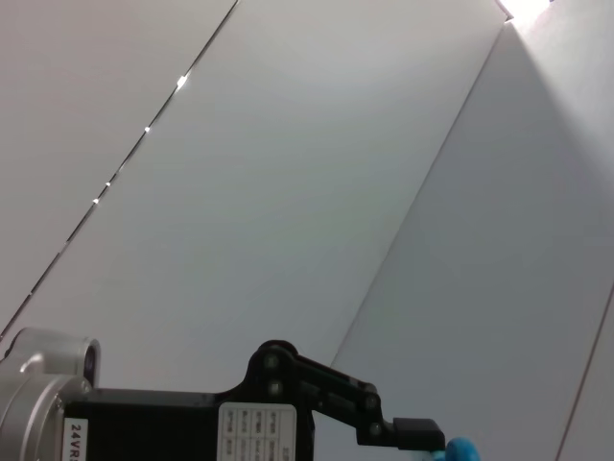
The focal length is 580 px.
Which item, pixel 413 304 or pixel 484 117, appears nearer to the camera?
pixel 413 304

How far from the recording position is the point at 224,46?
2.624 feet

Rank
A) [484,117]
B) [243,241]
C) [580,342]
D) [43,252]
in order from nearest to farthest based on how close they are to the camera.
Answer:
1. [580,342]
2. [43,252]
3. [243,241]
4. [484,117]

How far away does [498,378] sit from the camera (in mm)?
624

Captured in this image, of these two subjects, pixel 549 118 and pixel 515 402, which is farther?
pixel 549 118

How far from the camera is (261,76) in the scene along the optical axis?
0.82 m

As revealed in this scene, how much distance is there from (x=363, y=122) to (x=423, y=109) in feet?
0.39

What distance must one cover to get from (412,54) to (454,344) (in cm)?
48.3

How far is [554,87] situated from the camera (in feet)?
2.75

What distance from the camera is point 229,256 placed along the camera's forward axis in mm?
787

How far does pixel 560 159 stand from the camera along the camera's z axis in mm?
743

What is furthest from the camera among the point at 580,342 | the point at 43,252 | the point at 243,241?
the point at 243,241

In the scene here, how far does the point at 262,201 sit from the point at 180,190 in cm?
11.5

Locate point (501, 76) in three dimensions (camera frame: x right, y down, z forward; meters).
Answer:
(0.309, -0.256, 0.965)

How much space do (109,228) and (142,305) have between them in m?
0.10

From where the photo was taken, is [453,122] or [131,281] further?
[453,122]

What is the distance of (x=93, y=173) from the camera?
70.9 cm

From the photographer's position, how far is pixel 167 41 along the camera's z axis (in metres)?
0.76

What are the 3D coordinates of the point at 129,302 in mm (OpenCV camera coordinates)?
(-226, 87, 720)

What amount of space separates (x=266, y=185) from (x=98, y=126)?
23.1cm

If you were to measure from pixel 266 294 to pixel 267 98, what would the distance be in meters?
0.28

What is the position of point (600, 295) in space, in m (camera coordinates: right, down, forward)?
(0.290, 0.064, 0.593)

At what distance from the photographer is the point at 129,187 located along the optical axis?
73.0 centimetres
